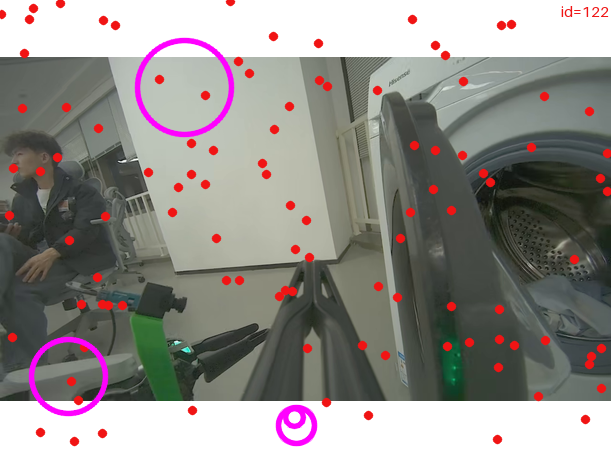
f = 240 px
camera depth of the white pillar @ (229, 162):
1.74 meters
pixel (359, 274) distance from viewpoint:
1.39 meters
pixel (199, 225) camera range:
2.03 meters
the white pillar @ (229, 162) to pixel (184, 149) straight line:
0.44 meters
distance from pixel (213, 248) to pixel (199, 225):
0.23 meters
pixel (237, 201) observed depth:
1.81 meters
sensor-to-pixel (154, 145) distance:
1.95 meters
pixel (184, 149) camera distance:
1.86 meters
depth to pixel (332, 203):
1.65 meters
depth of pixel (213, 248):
2.03 meters
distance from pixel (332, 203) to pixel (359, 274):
0.53 meters
